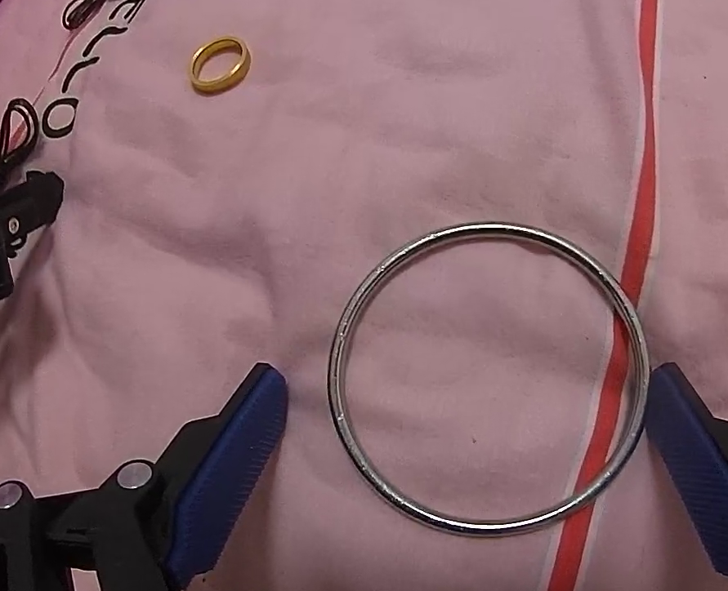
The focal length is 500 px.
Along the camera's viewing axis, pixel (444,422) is 4.1 inches out.
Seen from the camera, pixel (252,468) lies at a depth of 3.8 inches.
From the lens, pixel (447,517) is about 3.8 inches away.
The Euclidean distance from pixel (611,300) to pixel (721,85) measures 3.0 inches.
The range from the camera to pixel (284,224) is 5.0 inches.
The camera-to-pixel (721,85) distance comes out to 4.2 inches.
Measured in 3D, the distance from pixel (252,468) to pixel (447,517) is 1.6 inches.
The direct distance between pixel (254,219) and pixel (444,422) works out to 2.8 inches.
